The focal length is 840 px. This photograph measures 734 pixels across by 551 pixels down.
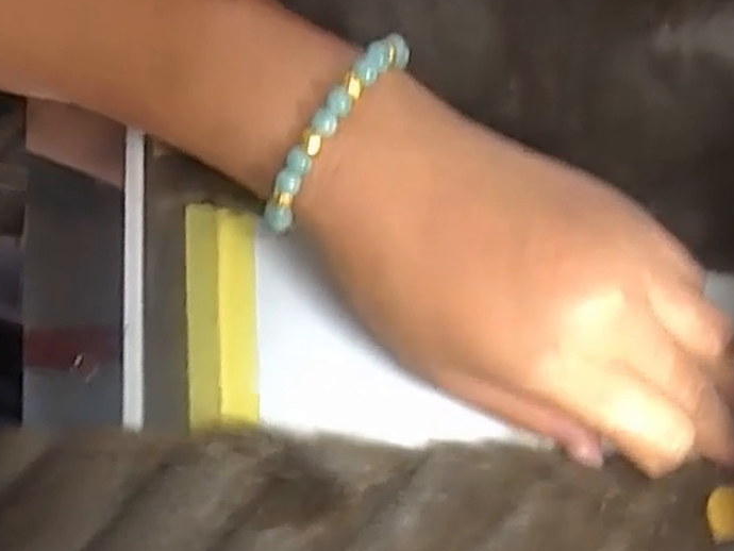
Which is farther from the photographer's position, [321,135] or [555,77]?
[555,77]

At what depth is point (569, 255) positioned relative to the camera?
0.788ft

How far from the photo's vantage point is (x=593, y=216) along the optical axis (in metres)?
0.249

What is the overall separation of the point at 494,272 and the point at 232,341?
0.102 m

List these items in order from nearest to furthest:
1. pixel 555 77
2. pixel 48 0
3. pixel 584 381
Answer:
pixel 584 381
pixel 48 0
pixel 555 77

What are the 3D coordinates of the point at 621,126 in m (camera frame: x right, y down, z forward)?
(0.094, -0.052, 0.330)

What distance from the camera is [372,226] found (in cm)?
25.0

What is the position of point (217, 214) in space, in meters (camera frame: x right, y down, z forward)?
(-0.055, -0.020, 0.311)

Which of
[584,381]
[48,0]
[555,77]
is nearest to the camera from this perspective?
[584,381]

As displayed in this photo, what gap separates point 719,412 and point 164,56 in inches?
7.97

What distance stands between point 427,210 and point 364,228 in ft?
0.065

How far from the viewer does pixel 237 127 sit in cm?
25.5

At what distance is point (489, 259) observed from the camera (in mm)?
240

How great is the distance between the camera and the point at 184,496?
0.847 feet

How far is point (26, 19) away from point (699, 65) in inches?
9.34

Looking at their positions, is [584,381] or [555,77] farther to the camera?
[555,77]

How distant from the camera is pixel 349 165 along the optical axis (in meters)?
0.250

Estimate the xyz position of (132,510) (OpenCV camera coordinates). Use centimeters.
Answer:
(-7.5, 7.5, 25.5)

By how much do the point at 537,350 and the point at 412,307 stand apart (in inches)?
1.56

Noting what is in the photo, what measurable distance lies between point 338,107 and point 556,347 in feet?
0.299

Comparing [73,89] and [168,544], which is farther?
[73,89]

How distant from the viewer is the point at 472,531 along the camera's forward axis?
26.7 cm

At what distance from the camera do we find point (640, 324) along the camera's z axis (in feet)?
0.789
